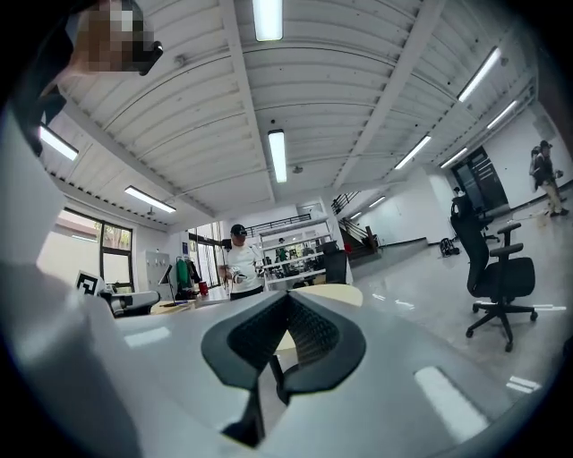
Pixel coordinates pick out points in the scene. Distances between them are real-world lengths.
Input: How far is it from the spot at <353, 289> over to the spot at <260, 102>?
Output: Around 2.14m, point to point.
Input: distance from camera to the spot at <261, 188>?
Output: Around 3.18m.
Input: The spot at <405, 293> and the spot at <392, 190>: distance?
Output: Looks like 4.01m.
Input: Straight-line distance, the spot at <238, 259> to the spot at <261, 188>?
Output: Just about 2.12m.
